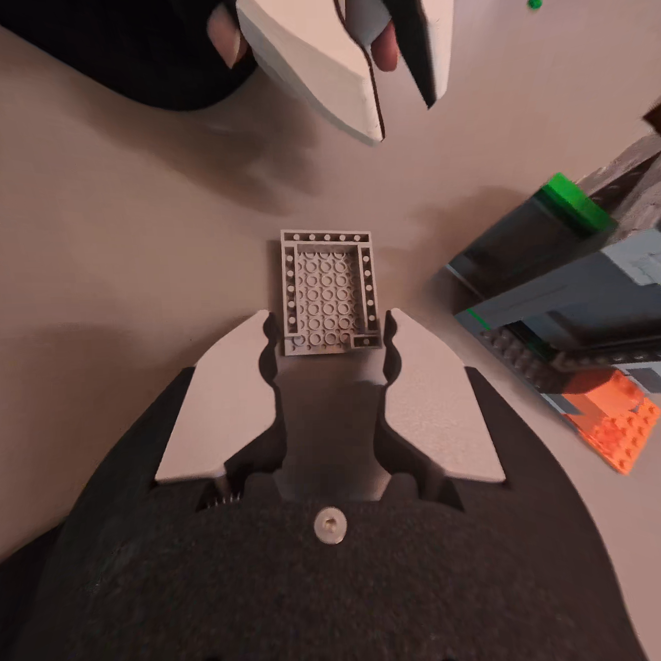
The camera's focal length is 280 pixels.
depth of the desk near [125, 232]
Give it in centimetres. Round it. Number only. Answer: 15
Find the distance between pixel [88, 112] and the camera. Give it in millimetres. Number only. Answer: 157
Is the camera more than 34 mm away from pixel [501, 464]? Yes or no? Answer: Yes
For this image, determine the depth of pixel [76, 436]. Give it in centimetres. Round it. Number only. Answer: 12
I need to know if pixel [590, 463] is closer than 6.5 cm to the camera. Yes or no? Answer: No
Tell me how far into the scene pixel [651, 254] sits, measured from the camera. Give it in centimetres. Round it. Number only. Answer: 8
